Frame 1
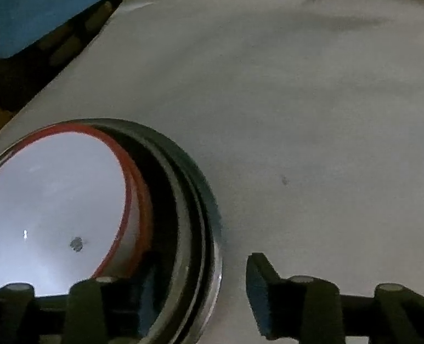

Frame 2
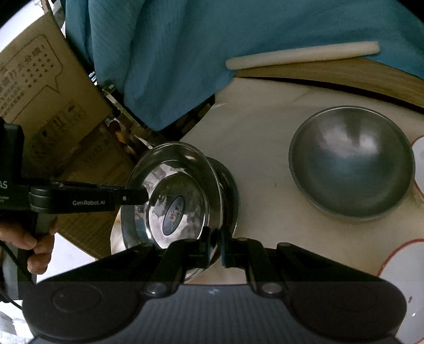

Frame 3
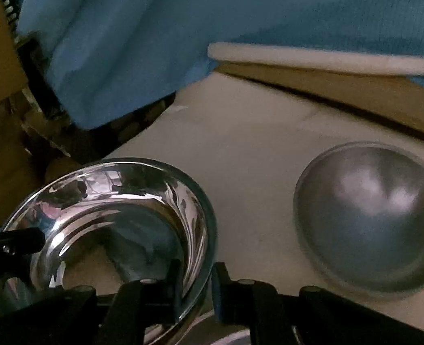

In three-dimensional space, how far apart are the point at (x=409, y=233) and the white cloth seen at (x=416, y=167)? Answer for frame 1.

3.8 cm.

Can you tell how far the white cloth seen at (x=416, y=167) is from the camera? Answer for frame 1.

19.7 cm.

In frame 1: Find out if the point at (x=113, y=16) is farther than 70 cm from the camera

No.

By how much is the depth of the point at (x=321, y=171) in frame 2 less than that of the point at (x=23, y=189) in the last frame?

13.6 cm.

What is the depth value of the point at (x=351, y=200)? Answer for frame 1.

19.7 cm.

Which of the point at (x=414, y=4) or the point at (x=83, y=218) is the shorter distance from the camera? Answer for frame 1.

The point at (x=83, y=218).

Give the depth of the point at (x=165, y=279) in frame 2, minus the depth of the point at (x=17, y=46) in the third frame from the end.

-16.7 cm.

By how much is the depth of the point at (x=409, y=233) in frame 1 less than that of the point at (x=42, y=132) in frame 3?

12.7 cm.

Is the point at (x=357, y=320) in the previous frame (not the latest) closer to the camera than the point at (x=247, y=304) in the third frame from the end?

Yes.

